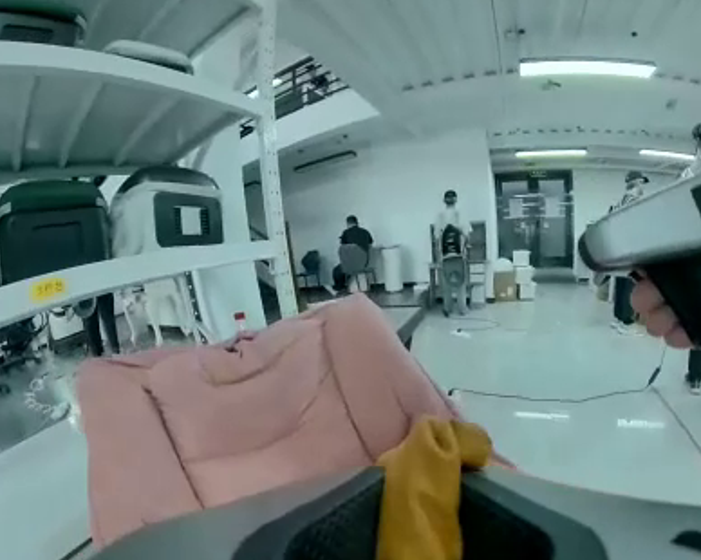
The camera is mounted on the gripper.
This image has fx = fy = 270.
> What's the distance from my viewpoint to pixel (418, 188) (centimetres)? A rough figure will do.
431 cm
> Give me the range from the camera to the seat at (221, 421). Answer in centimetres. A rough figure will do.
45 cm
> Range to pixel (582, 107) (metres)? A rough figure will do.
2.69 m
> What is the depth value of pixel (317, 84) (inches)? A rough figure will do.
156 in
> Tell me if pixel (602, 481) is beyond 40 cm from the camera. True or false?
true
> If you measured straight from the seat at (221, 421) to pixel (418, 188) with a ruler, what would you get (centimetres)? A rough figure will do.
444 cm
